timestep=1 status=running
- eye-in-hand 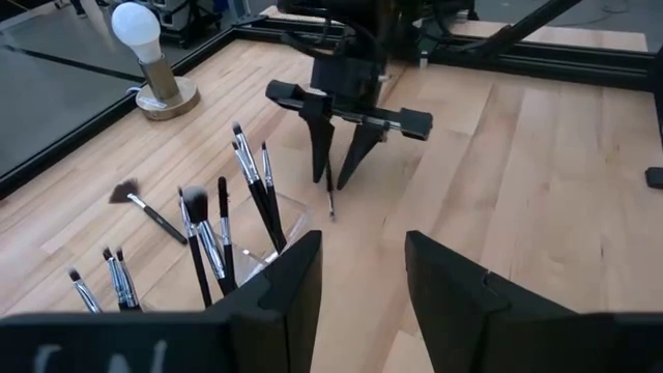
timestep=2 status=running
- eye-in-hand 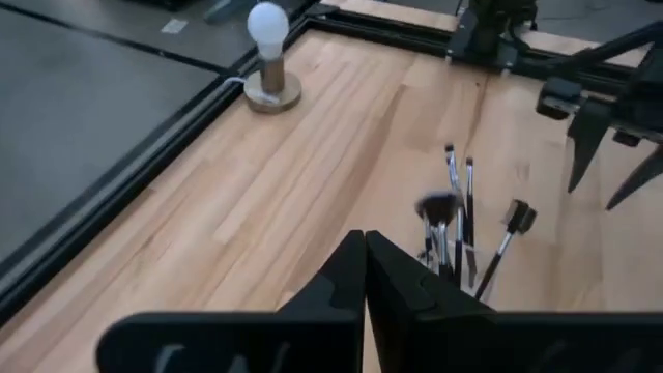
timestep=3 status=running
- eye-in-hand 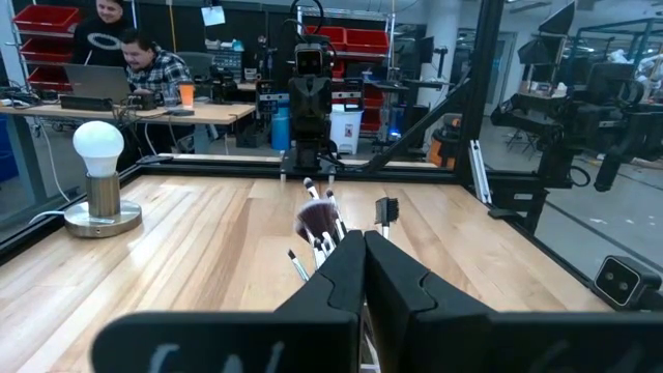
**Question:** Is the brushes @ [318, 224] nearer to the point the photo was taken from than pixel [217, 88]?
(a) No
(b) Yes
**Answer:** (b)

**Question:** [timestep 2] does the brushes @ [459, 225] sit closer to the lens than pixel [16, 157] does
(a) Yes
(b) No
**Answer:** (a)

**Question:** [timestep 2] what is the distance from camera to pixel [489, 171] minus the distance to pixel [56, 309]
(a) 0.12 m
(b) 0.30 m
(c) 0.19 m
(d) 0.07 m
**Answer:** (a)

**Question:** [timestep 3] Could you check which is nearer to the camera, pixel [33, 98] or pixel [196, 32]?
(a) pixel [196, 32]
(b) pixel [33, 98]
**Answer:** (b)

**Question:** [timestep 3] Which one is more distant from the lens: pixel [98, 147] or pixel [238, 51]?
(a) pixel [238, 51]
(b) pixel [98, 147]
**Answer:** (a)

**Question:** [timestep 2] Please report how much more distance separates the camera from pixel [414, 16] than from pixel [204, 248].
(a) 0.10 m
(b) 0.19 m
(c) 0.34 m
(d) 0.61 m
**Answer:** (c)

